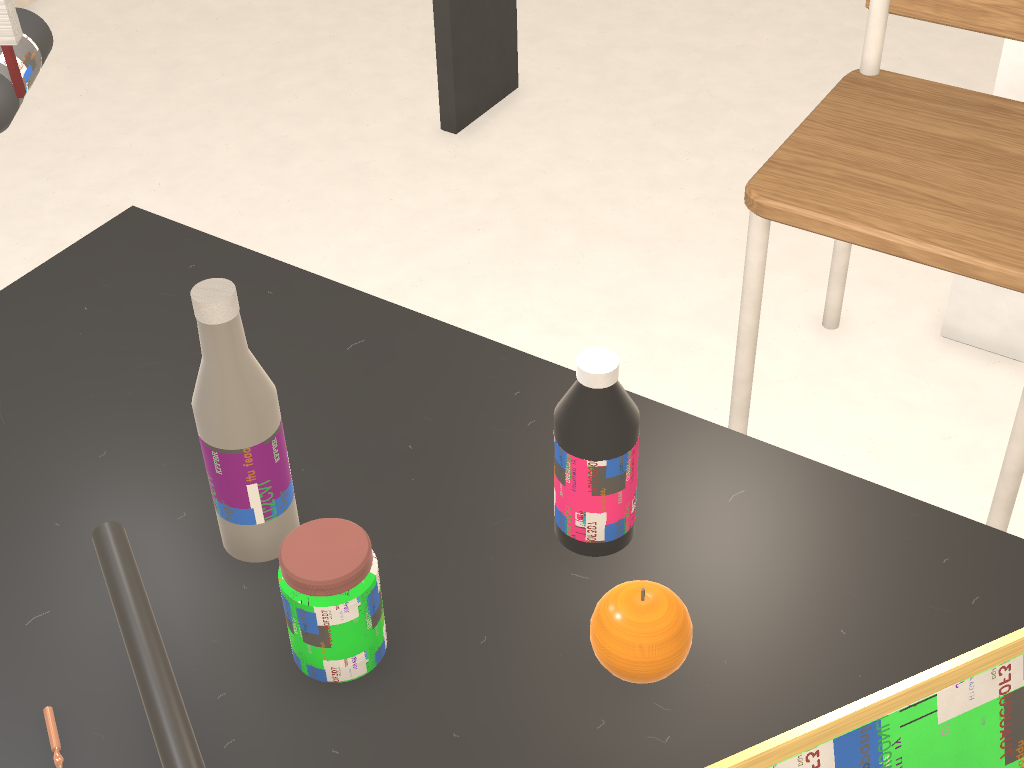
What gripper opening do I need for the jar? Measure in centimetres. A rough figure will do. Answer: 6 cm
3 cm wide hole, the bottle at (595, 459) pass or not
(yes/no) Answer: no
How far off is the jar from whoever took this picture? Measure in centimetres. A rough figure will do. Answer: 89 cm
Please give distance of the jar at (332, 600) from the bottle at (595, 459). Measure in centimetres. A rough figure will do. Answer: 21 cm
